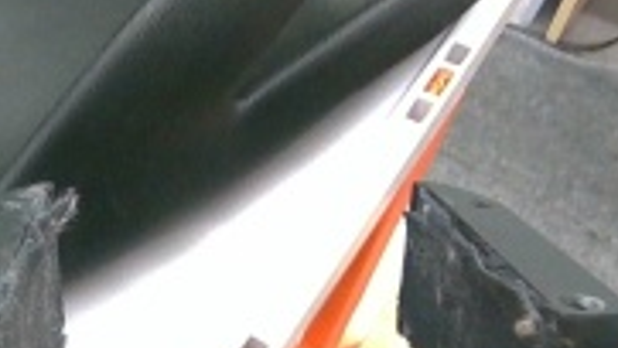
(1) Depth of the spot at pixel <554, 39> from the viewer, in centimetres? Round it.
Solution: 161
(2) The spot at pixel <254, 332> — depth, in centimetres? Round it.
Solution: 15
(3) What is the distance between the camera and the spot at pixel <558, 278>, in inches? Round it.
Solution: 3
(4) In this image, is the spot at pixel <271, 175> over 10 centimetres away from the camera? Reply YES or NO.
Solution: YES
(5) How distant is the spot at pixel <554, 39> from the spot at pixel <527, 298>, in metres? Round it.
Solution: 1.62
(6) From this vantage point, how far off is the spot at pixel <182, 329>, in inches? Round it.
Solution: 6
